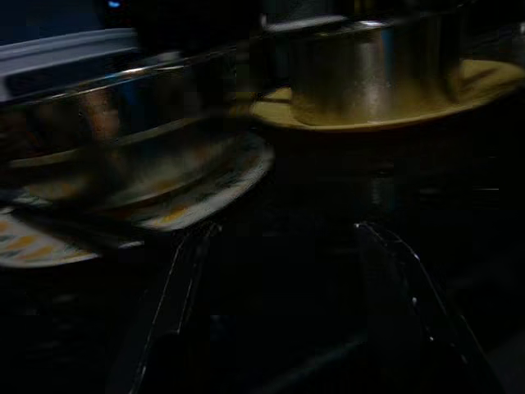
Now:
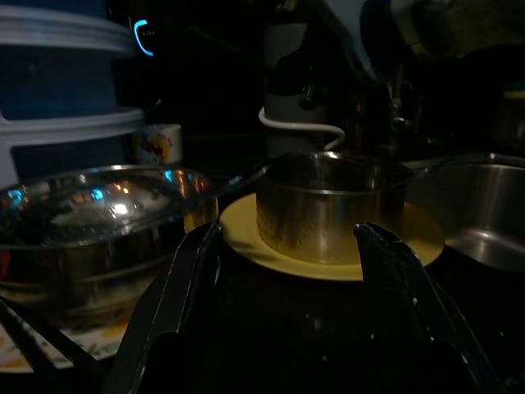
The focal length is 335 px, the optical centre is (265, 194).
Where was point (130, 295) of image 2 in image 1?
[177, 172]
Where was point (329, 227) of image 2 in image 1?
[379, 73]
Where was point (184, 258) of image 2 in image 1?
on the gripper
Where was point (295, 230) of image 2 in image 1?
[341, 91]
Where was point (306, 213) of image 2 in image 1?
[352, 66]
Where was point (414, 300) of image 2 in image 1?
on the gripper
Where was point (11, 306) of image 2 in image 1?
[48, 206]
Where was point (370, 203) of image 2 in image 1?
[424, 38]
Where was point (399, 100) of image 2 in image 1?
out of view
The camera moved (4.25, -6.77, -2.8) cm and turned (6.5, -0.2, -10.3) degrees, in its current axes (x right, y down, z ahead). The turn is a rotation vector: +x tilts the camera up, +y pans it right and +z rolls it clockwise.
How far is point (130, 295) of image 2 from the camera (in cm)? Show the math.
Same point in image 1: (177, 172)
Lens distortion: small
Corrected for the turn = (177, 172) rotated by (-6.5, 0.2, 10.3) degrees = (180, 195)
Shift in y = 195 - 295 = -100 px
Pixels from centre = 195 - 194 = 1 px
Depth = (focal length * move down - pixels from centre * move ahead) / shift = (335 * (-6.77) - 1 * (-2.8)) / (-100) = (-2267.95 - (-2.8)) / (-100) = -2265.15 / (-100) = 22.7 cm
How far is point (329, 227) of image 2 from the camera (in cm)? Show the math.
Same point in image 1: (379, 73)
Lens distortion: small
Corrected for the turn = (379, 73) rotated by (-6.5, 0.2, 10.3) degrees = (393, 136)
Shift in y = 136 - 227 = -91 px
Pixels from centre = 136 - 194 = -58 px
Depth = (focal length * move down - pixels from centre * move ahead) / shift = (335 * (-6.77) - (-58) * (-2.8)) / (-91) = (-2267.95 - 162.4) / (-91) = -2430.35 / (-91) = 26.7 cm
